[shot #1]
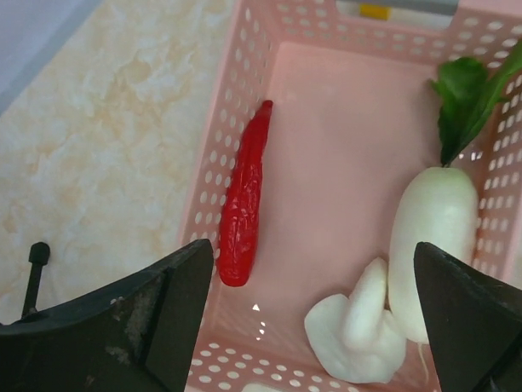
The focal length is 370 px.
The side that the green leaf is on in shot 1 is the right.
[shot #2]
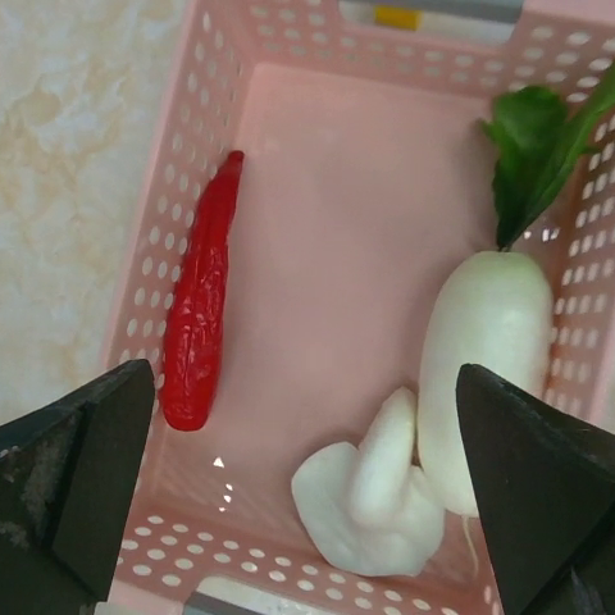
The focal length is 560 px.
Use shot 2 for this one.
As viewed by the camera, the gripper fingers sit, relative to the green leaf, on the left.
